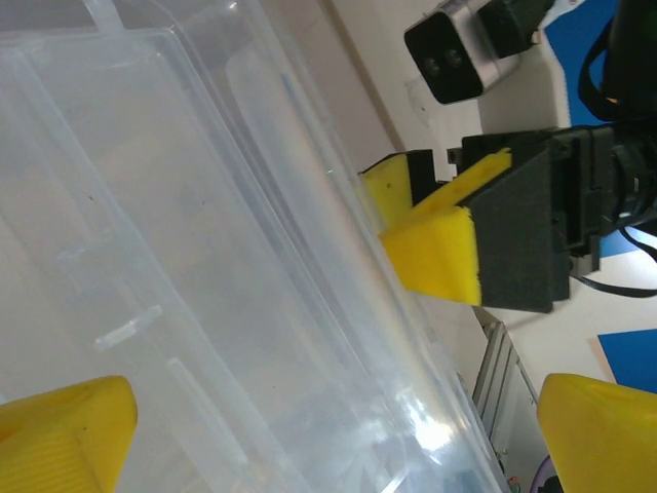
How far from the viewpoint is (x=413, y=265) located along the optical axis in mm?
142

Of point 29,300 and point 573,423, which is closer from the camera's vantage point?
point 573,423

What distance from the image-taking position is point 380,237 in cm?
14.8

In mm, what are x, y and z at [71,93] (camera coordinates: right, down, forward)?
(-149, -88, 232)

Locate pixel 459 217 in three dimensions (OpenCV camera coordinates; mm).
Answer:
(42, -9, 130)

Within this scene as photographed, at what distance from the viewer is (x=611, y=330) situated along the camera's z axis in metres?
0.591

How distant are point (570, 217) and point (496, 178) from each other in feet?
0.146

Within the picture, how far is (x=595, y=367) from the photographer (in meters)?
0.628

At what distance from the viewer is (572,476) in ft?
0.271

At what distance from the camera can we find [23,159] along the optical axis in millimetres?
208

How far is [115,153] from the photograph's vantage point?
0.791 ft

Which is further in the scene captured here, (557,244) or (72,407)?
(557,244)

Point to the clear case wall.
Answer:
(226,267)

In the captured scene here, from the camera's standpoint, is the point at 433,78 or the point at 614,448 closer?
the point at 614,448

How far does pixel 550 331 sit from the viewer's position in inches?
25.05

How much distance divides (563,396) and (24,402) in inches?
4.30

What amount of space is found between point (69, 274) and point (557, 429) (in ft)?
0.735

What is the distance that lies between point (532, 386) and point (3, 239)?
2.467 feet
